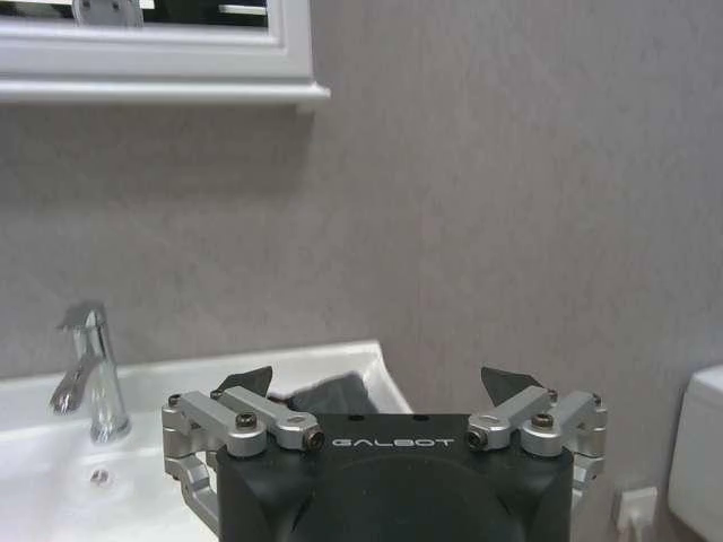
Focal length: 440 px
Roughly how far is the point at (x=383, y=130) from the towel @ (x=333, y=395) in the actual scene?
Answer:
15.4 inches
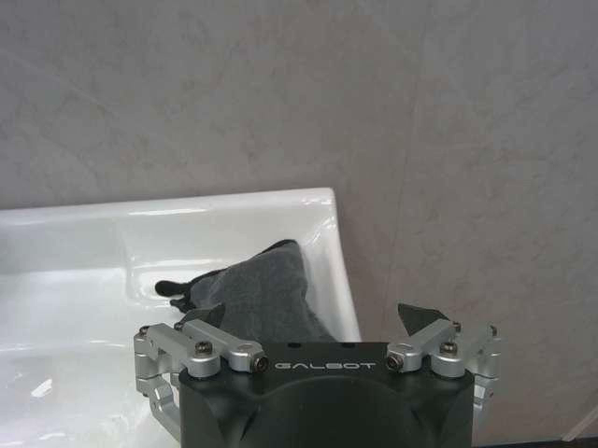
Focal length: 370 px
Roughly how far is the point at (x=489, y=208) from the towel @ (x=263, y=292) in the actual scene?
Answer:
11.1 inches
